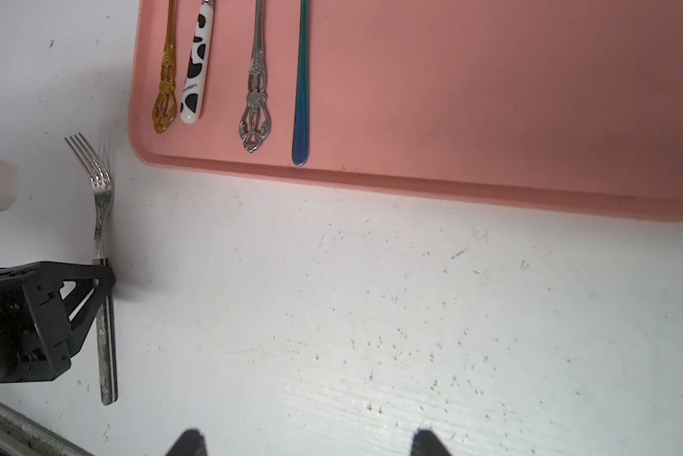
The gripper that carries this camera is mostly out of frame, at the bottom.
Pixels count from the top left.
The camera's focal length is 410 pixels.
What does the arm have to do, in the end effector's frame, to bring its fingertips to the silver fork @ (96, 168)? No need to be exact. Left: 19 centimetres; down: 4 centimetres; forward: 28 centimetres.
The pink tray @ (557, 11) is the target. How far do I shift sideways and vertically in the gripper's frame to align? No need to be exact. Right: 13 centimetres; up: 8 centimetres.
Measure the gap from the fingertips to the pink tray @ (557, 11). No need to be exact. Approximately 23 centimetres.
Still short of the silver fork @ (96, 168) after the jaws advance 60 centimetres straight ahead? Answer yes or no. No.
